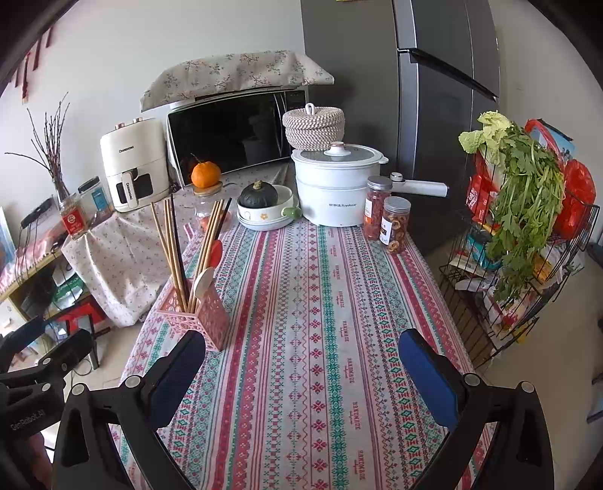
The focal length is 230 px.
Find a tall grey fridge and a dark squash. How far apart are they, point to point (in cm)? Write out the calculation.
Tall grey fridge: at (409, 89), depth ≈ 46.1 cm
Dark squash: at (258, 194), depth ≈ 55.6 cm
Offset in the image plane ≈ 51.9 cm
Depth offset = 55.6 - 46.1 = 9.5 cm
Straight-line distance = sqrt(offset in the image plane^2 + depth offset^2) = sqrt(51.9^2 + 9.5^2) = 52.8 cm
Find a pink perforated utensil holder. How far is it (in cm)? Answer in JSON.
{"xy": [210, 319], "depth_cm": 31.4}
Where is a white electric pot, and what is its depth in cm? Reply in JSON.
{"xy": [331, 177], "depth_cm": 48.2}
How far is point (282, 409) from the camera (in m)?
0.265
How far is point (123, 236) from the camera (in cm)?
61.1
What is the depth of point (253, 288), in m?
0.447
